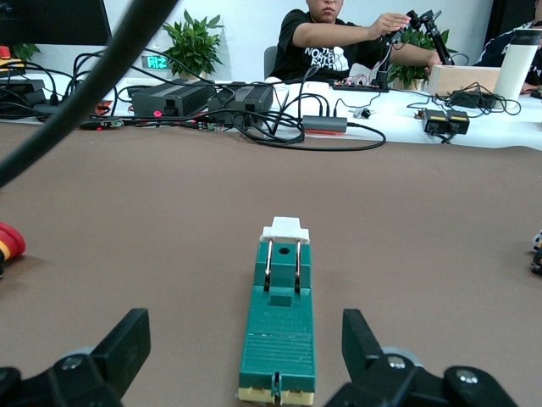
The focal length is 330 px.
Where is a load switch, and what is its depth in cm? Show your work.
Location: (279, 326)
Opposite edges: (249, 308), (313, 312)
Apparent size = √((313 − 249)² + (312 − 308)²) = 64 px
Real size ≈ 4.2 cm
Depth = focal length × real size ÷ apparent size = 330 × 4.2 ÷ 64 = 21.7 cm
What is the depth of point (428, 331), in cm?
24.8
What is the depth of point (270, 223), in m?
0.38
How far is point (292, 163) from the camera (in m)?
0.54
